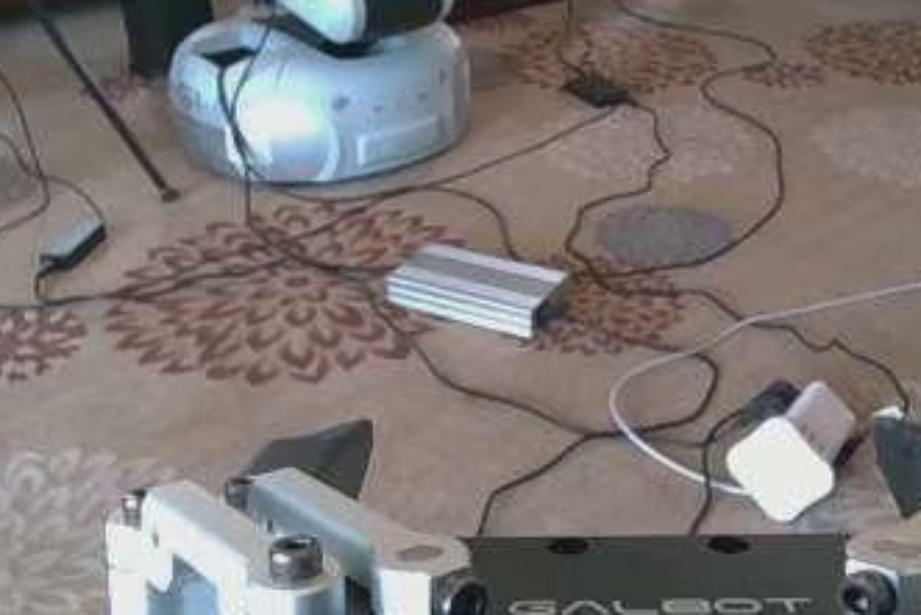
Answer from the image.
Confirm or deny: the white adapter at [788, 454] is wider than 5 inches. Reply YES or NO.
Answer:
NO.
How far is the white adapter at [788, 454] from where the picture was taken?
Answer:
48.2 inches.
